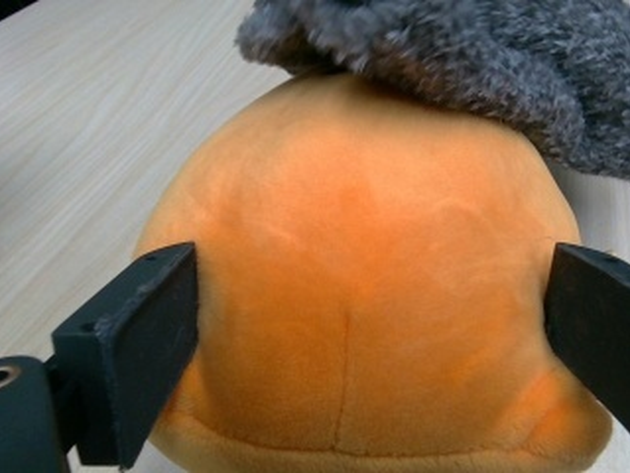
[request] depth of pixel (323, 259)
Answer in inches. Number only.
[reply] 3.2
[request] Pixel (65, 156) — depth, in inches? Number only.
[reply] 11.1
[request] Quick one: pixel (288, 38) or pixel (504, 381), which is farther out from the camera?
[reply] pixel (288, 38)
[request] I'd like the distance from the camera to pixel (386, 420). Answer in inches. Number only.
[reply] 3.2
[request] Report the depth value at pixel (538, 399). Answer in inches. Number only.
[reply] 3.2
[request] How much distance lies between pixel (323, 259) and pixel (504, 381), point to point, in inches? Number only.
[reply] 1.6
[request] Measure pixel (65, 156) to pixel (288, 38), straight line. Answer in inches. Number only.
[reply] 9.0
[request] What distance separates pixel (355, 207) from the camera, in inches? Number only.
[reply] 3.2
